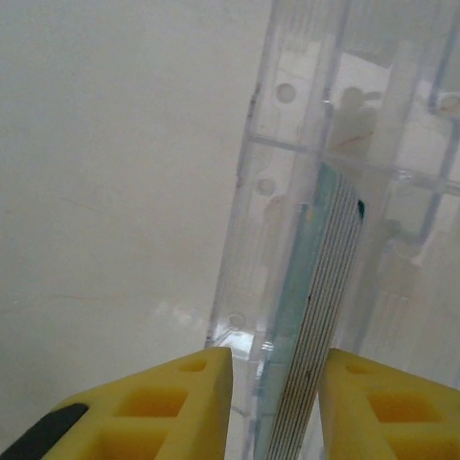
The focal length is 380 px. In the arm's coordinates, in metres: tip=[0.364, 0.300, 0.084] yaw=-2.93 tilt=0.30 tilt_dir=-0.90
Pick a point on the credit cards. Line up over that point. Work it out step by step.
Credit cards: pixel (326, 288)
Where the gripper would land: (275, 364)
Gap right in the image ≈ 0.012 m
Gap up in the image ≈ 0.023 m
Image right, in the arm's axes = (cos(yaw), sin(yaw)) = (cos(-2.93), sin(-2.93)) = (-0.978, -0.210)
Image up, in the arm's axes = (-sin(yaw), cos(yaw)) = (0.210, -0.978)
Move = gap right × image right + gap up × image up = 0.012 × (-0.978, -0.210) + 0.023 × (0.210, -0.978) = (-0.007, -0.025) m
New position = tip + move = (0.364, 0.300) + (-0.007, -0.025) = (0.357, 0.275) m
Length of the move = √((-0.007)² + (-0.025)²) = 0.026 m
Lined up to begin with (within 0.02 m)? 0.026 ≥ 0.02, so no
